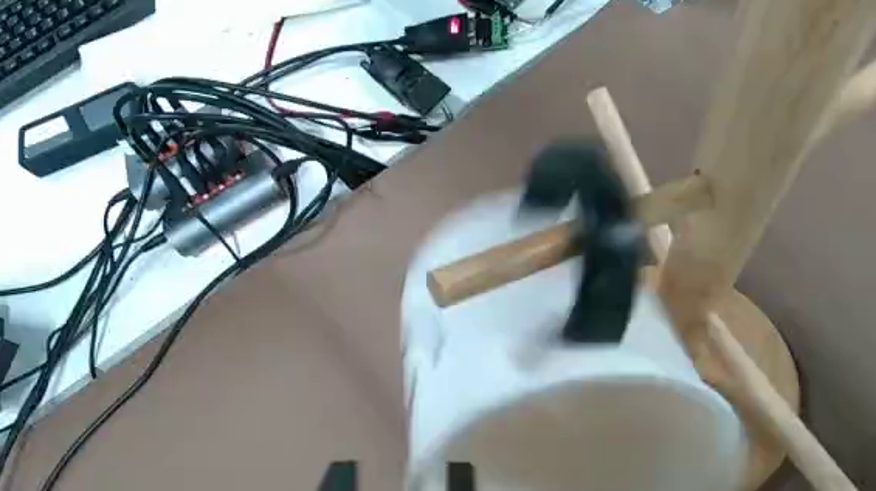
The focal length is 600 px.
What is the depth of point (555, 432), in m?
0.19
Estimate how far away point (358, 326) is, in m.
0.42
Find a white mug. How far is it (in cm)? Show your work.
Location: (596, 443)
Opposite edges: (405, 374), (696, 374)
Apparent size = 696 − 405 = 291 px
Actual size ≈ 8.4 cm
Distance = focal length × actual size ÷ apparent size = 600 × 8.4 ÷ 291 = 17.3 cm
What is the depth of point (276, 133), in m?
0.44
